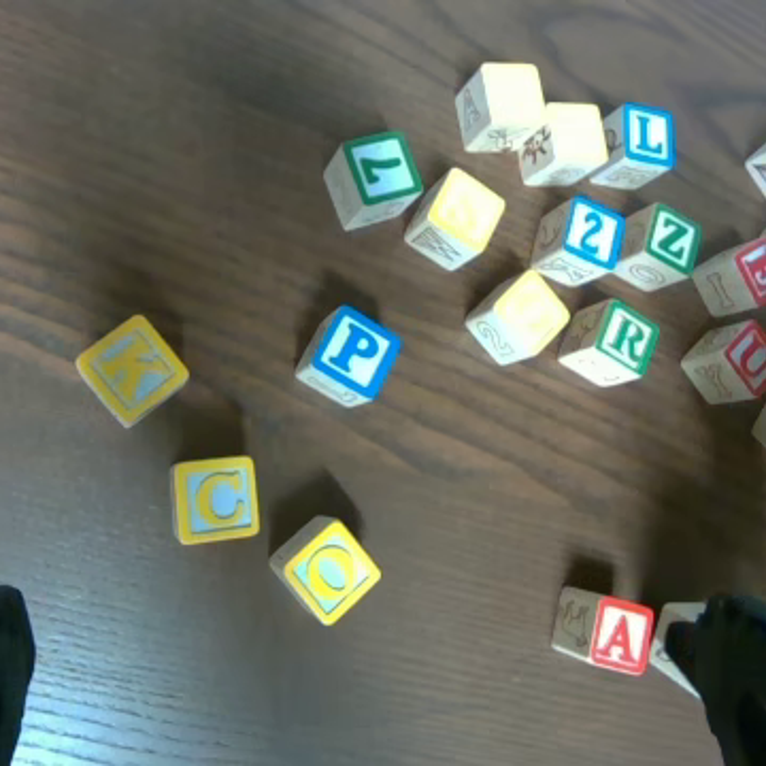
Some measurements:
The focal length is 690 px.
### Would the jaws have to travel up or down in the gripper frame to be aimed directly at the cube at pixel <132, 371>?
down

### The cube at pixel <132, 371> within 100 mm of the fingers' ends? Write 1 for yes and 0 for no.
0

